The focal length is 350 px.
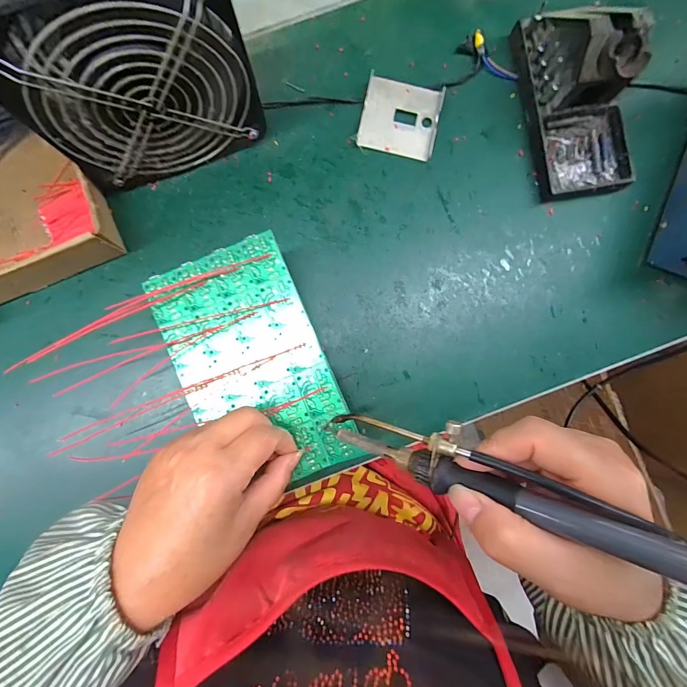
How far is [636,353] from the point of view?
0.333m

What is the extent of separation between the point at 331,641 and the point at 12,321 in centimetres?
36.2

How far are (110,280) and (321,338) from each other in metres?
0.197

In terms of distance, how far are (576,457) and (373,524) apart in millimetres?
149

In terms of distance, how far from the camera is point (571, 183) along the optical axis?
32.3cm

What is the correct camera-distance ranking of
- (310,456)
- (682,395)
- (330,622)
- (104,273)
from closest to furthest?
1. (330,622)
2. (310,456)
3. (104,273)
4. (682,395)

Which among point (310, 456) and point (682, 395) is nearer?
point (310, 456)

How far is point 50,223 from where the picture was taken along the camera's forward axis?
0.302 metres

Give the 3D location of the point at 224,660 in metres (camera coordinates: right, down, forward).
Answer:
(-0.062, 0.164, 0.181)

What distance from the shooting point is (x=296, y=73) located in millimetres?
335

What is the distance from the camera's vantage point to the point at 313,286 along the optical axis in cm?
32.0

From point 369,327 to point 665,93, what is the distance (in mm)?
365

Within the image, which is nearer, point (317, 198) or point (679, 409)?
point (317, 198)

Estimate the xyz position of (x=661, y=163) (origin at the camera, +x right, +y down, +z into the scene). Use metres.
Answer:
(0.298, -0.169, 0.342)

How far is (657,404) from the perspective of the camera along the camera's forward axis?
0.763 meters

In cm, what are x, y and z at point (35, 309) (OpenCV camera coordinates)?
(-27.5, -3.0, 30.9)

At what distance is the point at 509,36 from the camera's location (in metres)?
0.344

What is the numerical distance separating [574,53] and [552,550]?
36.1cm

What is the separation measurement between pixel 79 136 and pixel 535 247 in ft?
1.243

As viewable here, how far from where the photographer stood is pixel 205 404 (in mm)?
257

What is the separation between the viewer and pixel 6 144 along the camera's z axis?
317 millimetres

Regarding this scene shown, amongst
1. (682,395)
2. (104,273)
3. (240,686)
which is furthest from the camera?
(682,395)

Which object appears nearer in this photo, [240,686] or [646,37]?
[240,686]
